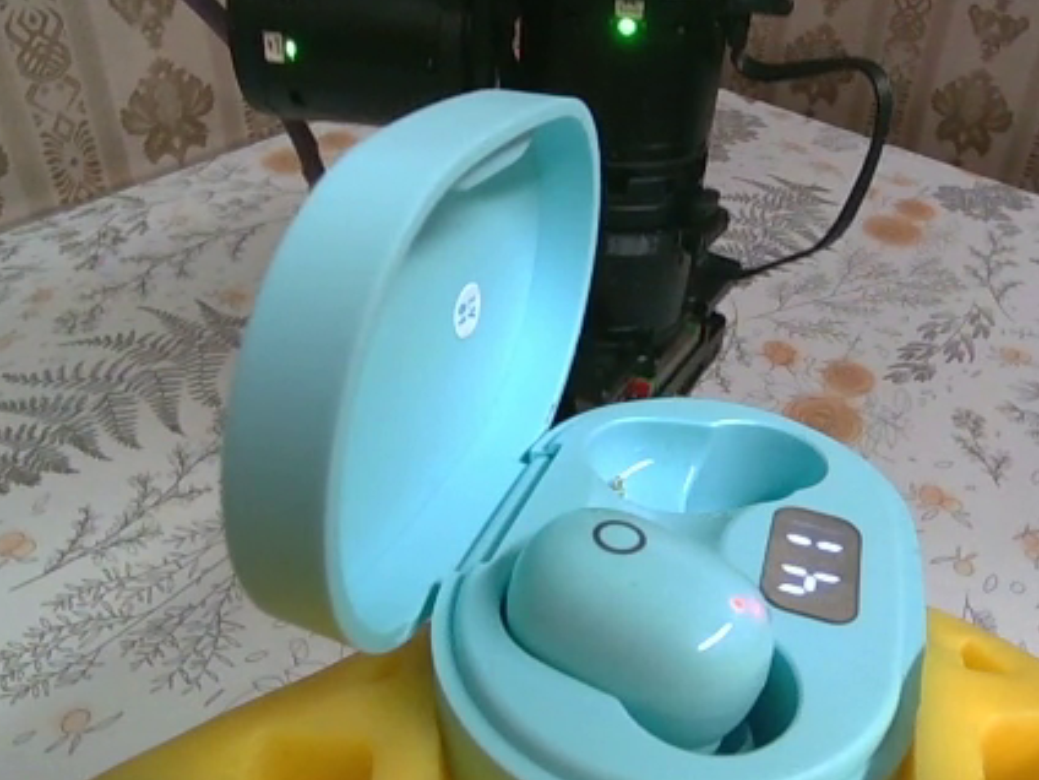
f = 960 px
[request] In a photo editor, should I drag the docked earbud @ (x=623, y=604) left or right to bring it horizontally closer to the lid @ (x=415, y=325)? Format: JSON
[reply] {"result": "left"}
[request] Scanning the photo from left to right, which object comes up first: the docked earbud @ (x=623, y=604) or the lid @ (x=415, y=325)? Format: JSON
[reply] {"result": "the lid"}
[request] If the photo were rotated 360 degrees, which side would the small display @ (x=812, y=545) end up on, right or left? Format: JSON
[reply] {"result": "right"}
